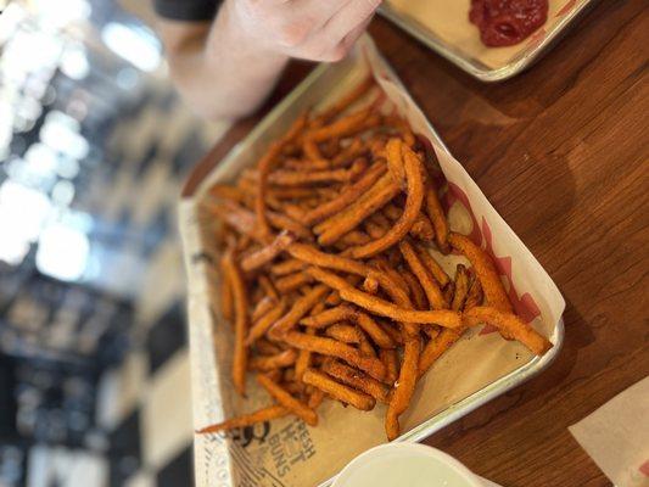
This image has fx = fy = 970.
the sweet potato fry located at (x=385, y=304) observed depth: 0.534 m
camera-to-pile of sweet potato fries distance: 0.567 m
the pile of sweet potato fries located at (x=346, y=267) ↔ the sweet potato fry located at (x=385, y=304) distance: 0.044 m
